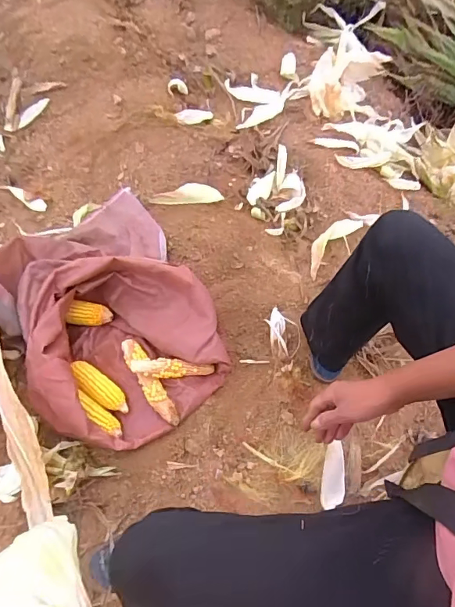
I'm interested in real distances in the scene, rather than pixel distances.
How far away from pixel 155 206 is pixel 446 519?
3.321 feet

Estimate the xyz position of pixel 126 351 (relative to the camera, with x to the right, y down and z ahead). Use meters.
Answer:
(-0.207, 0.106, 0.940)

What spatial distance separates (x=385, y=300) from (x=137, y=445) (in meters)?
0.55

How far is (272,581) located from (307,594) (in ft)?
0.11

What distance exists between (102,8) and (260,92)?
2.118 ft

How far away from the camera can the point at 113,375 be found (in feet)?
3.09

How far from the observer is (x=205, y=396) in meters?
0.92

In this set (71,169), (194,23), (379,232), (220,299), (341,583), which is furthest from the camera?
(194,23)

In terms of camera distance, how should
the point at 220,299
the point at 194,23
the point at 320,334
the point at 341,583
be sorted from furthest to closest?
the point at 194,23, the point at 220,299, the point at 320,334, the point at 341,583

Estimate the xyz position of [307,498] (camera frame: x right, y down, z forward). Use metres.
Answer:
(0.161, 0.395, 0.840)

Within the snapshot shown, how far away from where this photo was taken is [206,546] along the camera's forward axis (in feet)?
1.29

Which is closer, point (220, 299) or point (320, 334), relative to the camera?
point (320, 334)

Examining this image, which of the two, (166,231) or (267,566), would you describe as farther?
(166,231)

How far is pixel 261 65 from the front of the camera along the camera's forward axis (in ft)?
5.02

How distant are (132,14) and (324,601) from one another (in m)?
1.90

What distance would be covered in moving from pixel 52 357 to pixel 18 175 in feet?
2.41

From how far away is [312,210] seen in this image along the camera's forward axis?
118.6 cm

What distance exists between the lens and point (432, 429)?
0.88m

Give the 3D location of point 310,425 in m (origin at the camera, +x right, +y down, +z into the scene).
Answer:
(0.112, 0.166, 0.569)

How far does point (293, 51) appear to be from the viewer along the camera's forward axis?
5.114 ft

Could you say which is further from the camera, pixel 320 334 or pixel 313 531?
pixel 320 334

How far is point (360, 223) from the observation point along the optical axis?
1128 millimetres

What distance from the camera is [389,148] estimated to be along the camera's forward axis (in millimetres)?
1305
